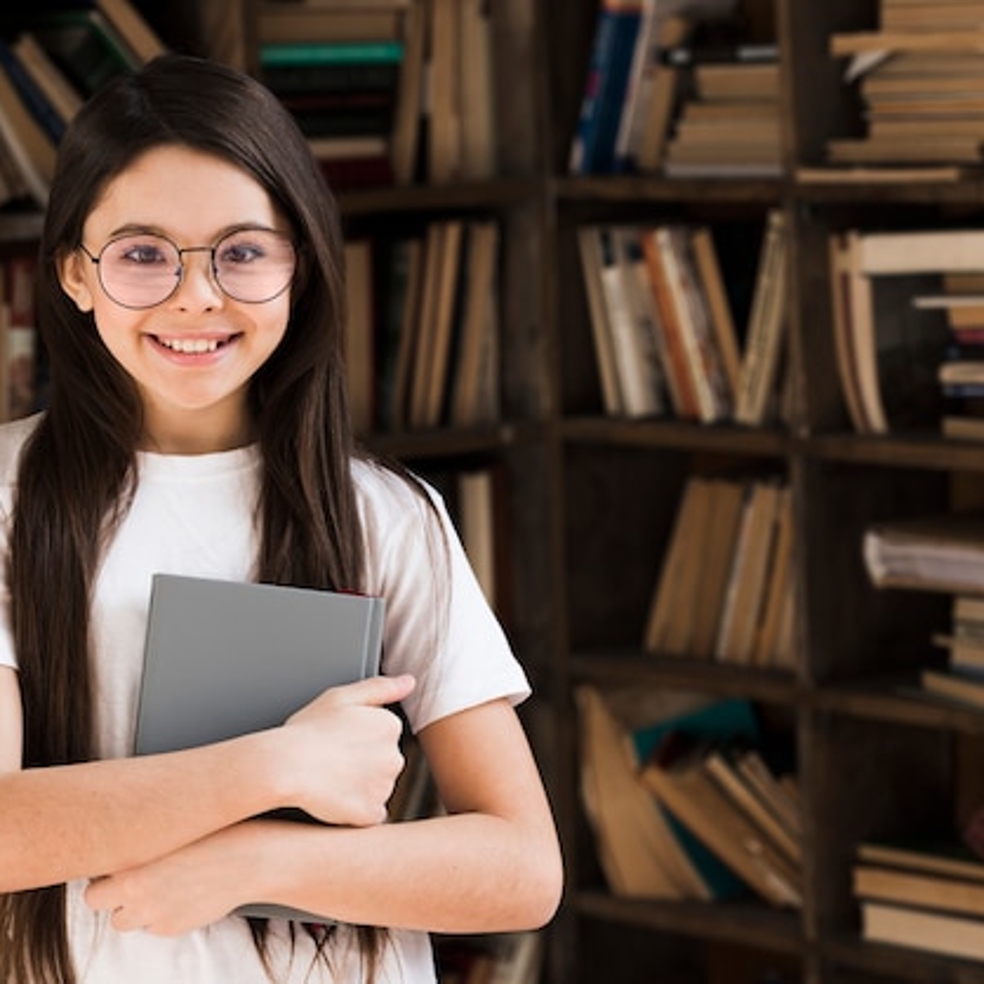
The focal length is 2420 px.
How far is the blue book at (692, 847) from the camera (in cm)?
358.2
